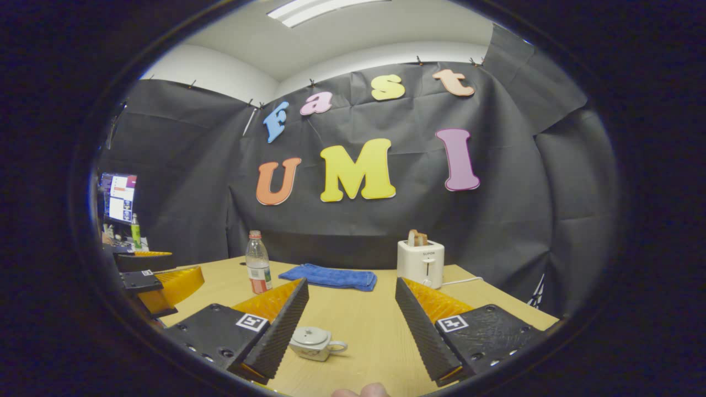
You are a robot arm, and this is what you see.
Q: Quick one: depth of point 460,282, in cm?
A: It's about 45.4 cm away.
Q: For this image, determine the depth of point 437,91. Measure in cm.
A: About 69.0 cm from the camera.
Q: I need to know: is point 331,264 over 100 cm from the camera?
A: No.
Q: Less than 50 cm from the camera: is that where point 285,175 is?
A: No.
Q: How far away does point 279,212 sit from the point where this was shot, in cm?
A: 86.6 cm.
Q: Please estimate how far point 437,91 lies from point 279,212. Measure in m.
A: Straight line: 1.147 m.
